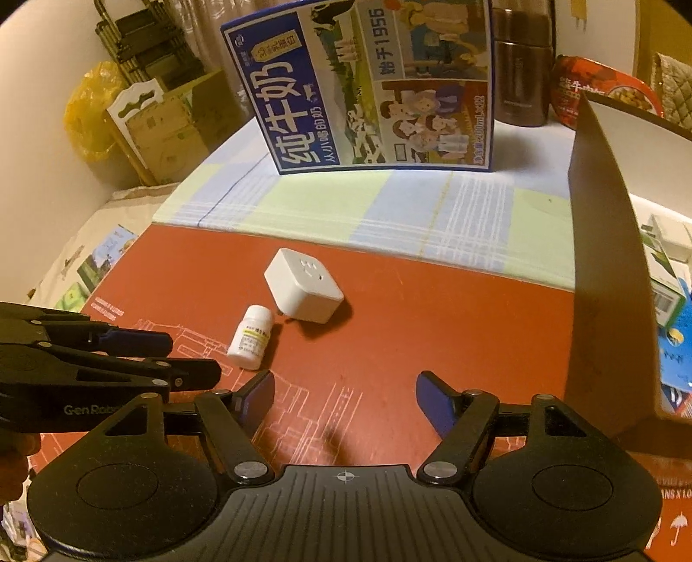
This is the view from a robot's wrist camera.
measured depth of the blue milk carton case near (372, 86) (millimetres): 285
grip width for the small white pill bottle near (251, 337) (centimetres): 2.7
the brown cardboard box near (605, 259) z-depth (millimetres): 154
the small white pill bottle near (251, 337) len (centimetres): 5.2
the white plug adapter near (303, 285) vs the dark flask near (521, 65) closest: white plug adapter
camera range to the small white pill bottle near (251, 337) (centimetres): 23.8
